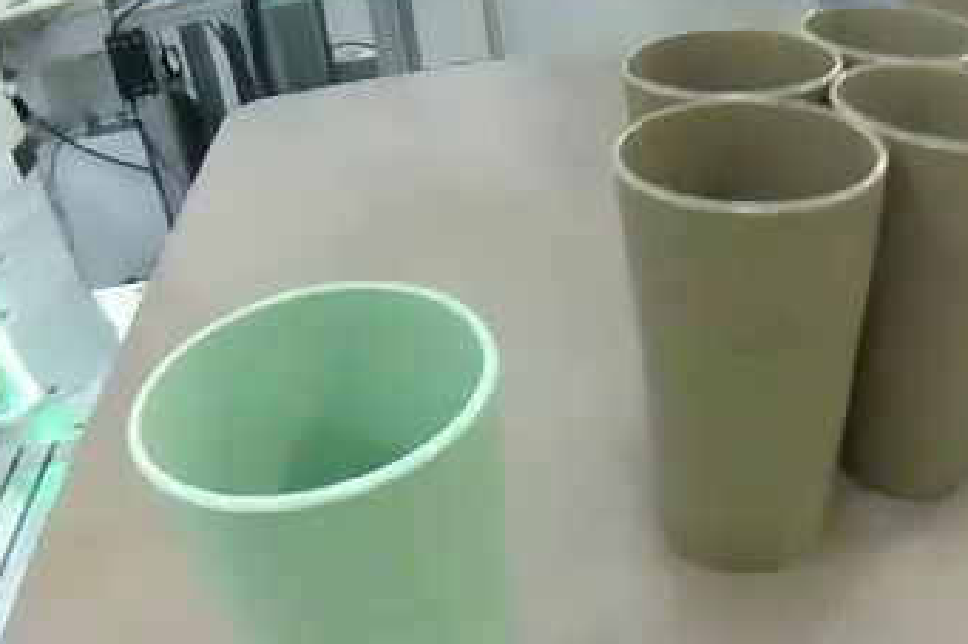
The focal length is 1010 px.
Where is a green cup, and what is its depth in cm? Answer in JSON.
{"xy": [344, 546], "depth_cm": 21.3}
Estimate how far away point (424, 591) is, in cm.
23.1
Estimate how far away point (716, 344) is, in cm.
30.4
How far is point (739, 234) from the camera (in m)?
0.271
